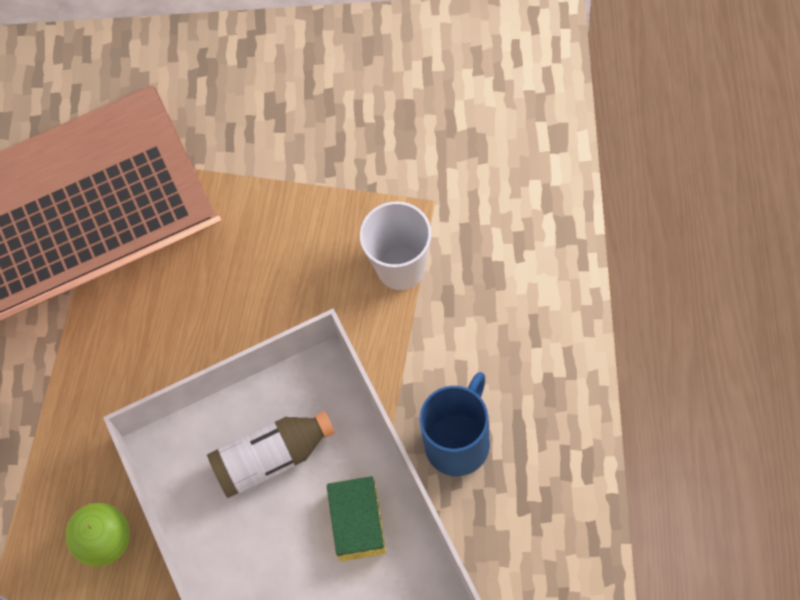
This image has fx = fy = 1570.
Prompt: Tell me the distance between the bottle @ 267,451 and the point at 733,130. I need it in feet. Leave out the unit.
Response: 4.8

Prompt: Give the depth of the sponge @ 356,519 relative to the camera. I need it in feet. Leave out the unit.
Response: 6.0

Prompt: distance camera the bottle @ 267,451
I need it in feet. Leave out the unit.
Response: 6.0

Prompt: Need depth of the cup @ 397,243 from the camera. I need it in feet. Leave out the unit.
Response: 6.5

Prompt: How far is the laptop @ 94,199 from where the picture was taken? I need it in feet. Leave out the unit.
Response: 6.7

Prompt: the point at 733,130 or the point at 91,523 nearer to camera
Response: point at 91,523

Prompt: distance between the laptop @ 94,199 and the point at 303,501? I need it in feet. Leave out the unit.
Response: 1.6

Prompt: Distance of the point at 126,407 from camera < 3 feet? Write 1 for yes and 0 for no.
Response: 0

